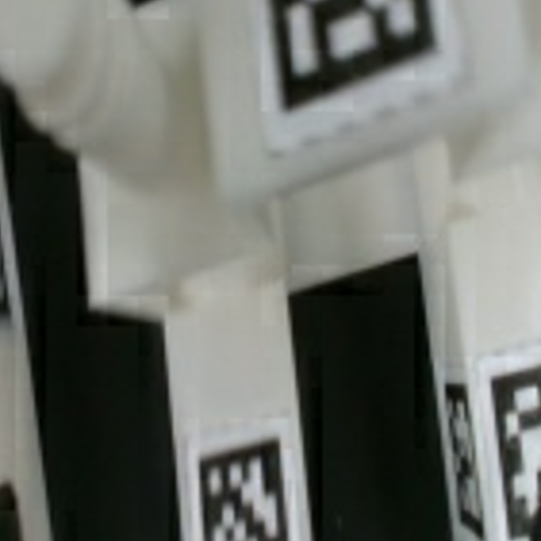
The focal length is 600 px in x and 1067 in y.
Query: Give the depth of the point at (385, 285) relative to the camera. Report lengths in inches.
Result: 6.8 in
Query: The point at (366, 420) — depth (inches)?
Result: 6.7 in
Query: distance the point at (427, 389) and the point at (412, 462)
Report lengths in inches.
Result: 0.5 in
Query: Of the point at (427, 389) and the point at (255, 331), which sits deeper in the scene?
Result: the point at (427, 389)
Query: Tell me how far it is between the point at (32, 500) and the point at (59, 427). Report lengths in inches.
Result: 0.5 in
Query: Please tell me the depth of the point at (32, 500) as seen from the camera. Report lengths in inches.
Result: 6.8 in
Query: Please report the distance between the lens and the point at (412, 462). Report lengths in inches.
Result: 6.7 in
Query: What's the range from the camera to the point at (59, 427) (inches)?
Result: 7.1 in
